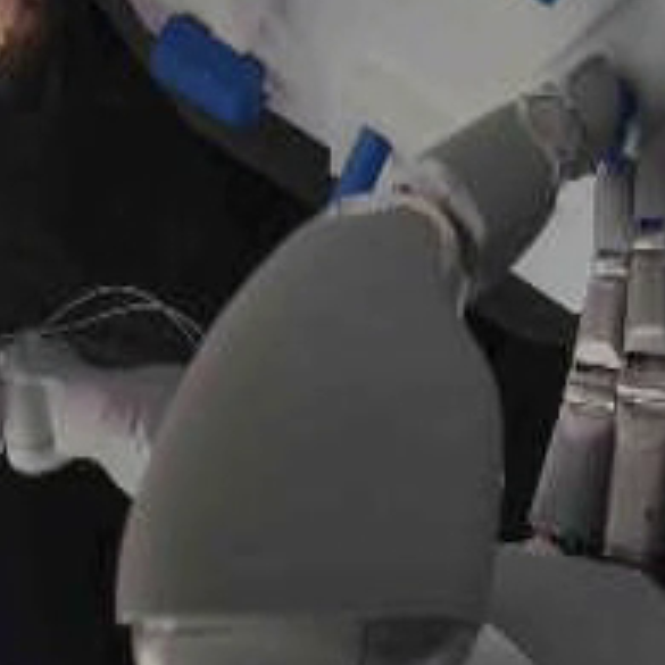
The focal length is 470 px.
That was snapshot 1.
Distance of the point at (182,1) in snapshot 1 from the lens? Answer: Around 0.199 meters.
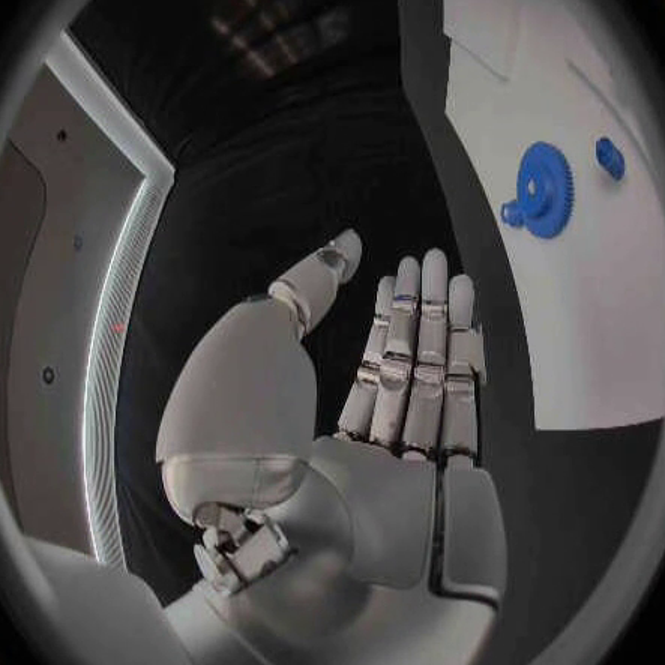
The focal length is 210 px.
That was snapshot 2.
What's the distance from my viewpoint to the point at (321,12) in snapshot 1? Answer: Around 0.161 meters.
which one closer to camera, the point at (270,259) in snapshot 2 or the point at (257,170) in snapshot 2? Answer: The point at (270,259) in snapshot 2.
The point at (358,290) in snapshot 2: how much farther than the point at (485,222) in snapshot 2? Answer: Around 0.416 meters.
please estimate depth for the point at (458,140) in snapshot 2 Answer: Around 0.228 meters.
